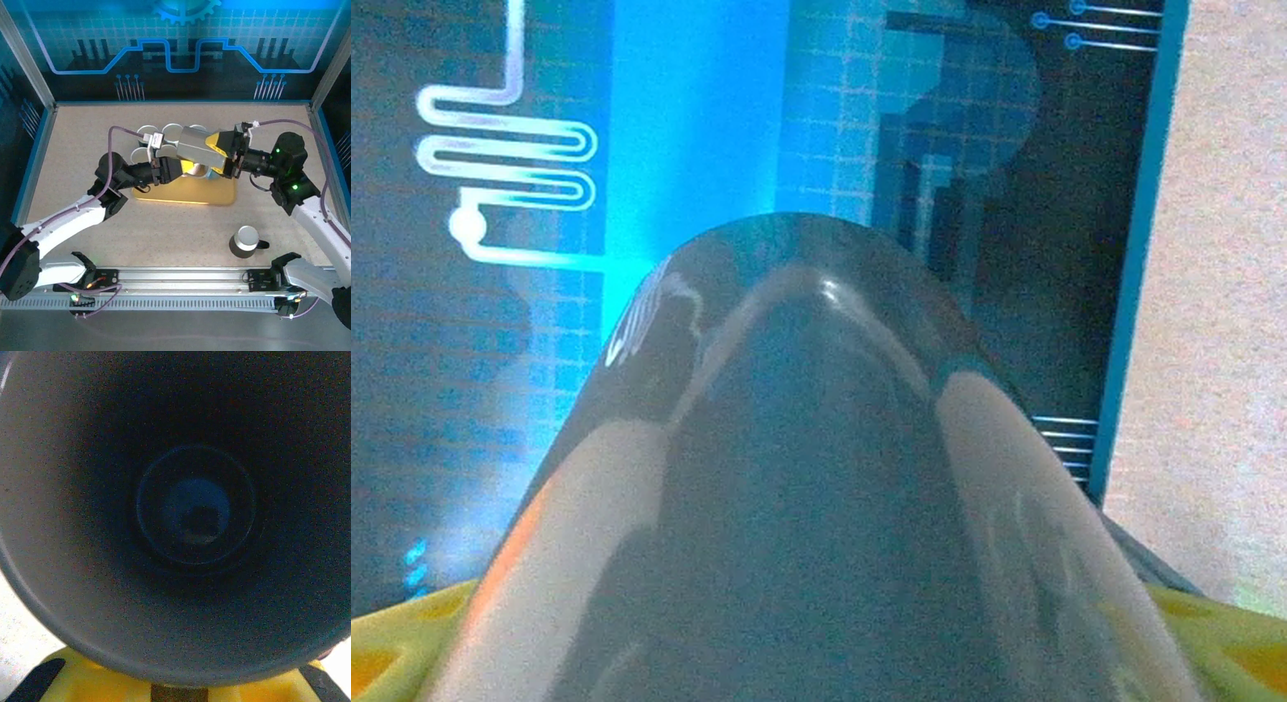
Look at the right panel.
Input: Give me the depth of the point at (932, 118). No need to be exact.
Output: 74 cm
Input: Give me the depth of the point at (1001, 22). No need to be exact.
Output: 73 cm
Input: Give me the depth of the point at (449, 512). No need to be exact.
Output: 78 cm
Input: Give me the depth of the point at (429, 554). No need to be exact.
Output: 79 cm
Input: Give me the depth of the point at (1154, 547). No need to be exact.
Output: 63 cm
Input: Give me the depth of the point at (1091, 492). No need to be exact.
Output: 80 cm
